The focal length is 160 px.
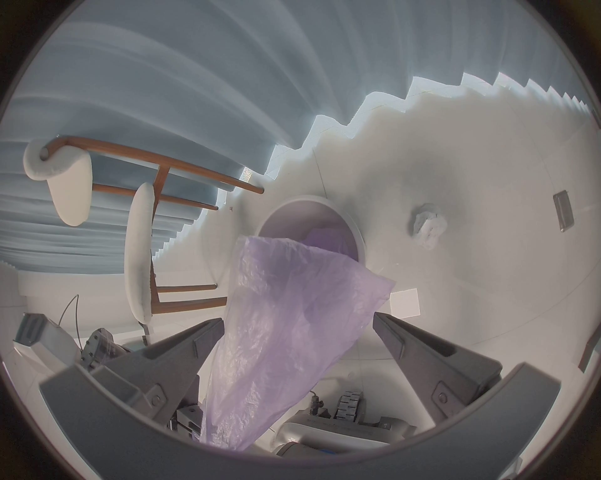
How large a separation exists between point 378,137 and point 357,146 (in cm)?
7.1

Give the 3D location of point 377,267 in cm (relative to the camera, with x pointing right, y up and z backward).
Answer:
(21.7, -7.7, -42.2)

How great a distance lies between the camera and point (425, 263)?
1.167 ft

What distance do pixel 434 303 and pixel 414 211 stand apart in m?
0.254

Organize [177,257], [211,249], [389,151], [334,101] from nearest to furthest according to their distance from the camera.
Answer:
1. [334,101]
2. [389,151]
3. [211,249]
4. [177,257]

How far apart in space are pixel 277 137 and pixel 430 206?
1.616ft

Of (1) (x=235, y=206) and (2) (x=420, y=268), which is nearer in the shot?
(2) (x=420, y=268)

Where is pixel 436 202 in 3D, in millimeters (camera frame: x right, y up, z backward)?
(363, 98, -346)

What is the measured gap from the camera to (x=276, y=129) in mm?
418

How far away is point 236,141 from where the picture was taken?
0.458 m

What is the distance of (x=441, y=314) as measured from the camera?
318 millimetres

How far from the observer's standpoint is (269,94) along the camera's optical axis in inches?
12.86

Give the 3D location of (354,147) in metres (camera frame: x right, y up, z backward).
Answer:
(0.180, 0.299, -0.467)

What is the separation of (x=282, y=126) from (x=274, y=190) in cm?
25.3

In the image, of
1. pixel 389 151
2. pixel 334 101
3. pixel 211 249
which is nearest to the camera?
pixel 334 101

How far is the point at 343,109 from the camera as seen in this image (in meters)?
0.369

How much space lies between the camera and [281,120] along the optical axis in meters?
0.402

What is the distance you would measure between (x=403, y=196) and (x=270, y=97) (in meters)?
0.443

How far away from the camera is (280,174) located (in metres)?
0.614

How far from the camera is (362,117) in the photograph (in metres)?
0.452

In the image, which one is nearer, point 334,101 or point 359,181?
point 334,101

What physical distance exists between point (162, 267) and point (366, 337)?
1890 mm

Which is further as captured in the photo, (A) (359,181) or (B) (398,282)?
(A) (359,181)
